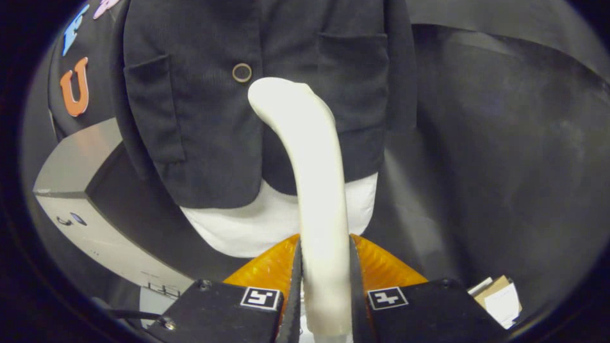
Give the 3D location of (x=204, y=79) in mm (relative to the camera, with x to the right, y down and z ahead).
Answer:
(-119, -116, 192)

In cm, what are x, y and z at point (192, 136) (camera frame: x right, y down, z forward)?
(-14.2, -4.6, 22.8)

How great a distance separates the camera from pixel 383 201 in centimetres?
88.9

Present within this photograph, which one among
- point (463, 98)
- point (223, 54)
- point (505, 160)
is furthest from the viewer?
point (463, 98)

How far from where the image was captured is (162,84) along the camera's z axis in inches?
7.08

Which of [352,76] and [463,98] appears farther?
[463,98]

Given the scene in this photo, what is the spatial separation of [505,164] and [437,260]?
0.579 metres

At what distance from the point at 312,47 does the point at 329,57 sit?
1.00 inches

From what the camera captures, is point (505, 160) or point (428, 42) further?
point (428, 42)

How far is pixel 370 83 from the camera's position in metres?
0.234

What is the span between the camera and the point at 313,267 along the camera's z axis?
0.354 ft

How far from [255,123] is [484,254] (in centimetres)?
77.0

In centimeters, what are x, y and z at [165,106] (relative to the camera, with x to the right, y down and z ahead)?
(-17.5, -8.4, 19.7)

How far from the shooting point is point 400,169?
716 mm

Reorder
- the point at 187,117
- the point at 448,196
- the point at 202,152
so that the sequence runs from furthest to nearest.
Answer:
1. the point at 448,196
2. the point at 202,152
3. the point at 187,117

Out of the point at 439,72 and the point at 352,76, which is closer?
the point at 352,76

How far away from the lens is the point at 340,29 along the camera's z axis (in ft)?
0.605

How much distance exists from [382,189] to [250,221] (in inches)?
27.39

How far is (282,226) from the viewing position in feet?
1.115

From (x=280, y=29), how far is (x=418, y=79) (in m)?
0.462

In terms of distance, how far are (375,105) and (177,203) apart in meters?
0.339

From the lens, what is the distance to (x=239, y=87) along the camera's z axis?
0.206 meters

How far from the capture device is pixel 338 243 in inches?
4.41
